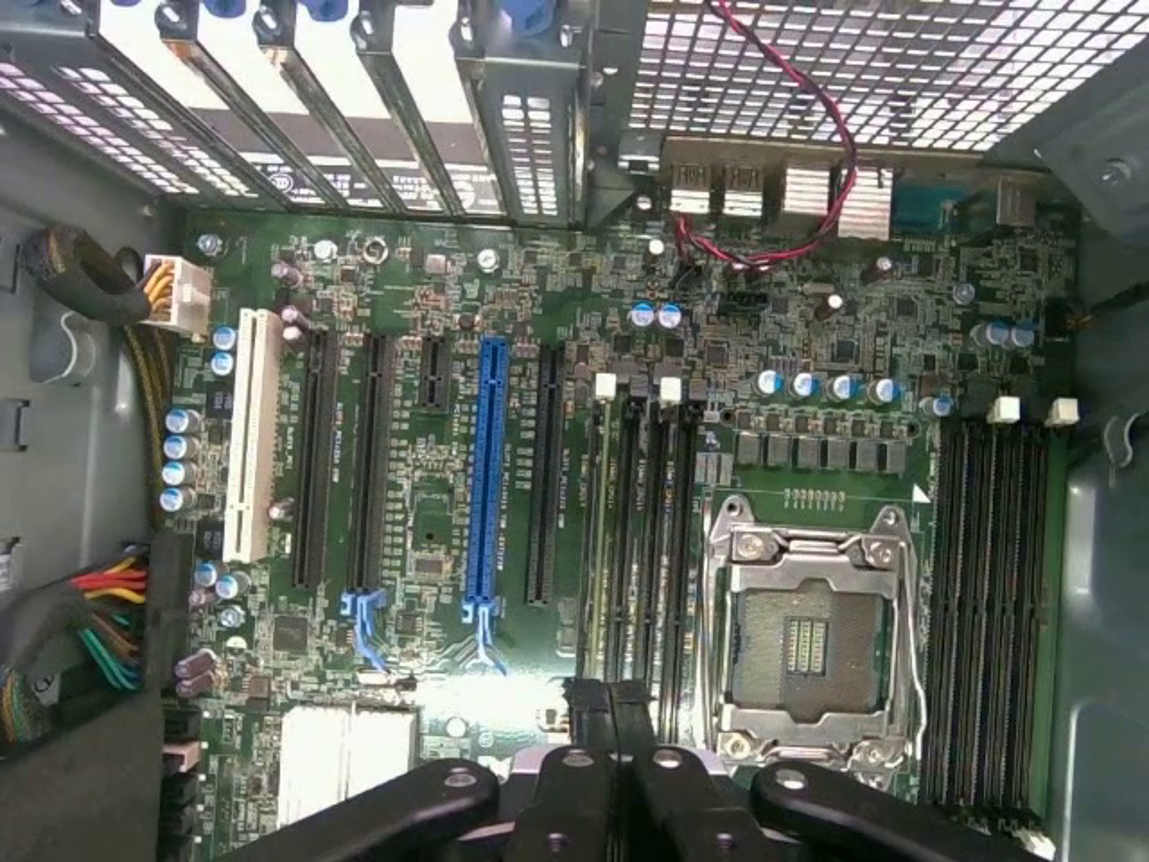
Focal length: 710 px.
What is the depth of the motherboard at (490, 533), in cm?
25.1
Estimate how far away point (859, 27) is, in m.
0.15
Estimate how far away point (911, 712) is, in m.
0.25
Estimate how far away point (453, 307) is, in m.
0.25
